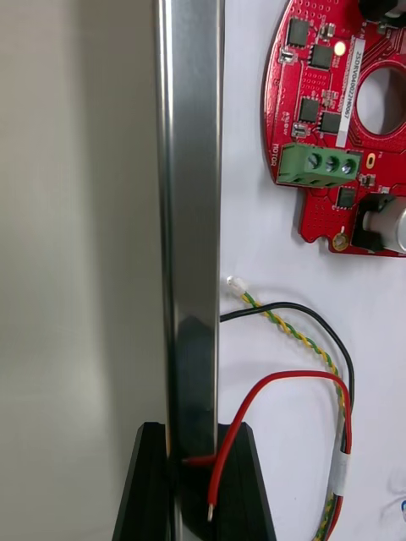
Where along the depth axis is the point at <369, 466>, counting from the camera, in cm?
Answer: 19.5 centimetres
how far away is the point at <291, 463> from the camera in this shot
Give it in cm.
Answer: 17.2 centimetres
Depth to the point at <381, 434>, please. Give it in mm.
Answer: 190 millimetres
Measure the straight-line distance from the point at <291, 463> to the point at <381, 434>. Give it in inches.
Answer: 2.3 inches
